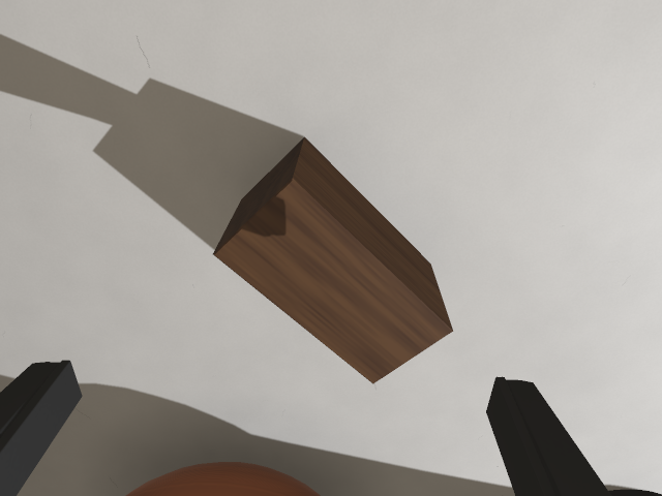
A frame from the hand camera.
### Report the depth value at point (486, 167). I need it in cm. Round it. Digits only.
17

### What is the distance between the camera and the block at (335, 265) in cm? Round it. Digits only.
14

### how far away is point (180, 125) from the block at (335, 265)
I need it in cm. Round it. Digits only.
8

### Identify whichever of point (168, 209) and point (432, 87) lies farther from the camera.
point (168, 209)

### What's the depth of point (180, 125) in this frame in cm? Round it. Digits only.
16

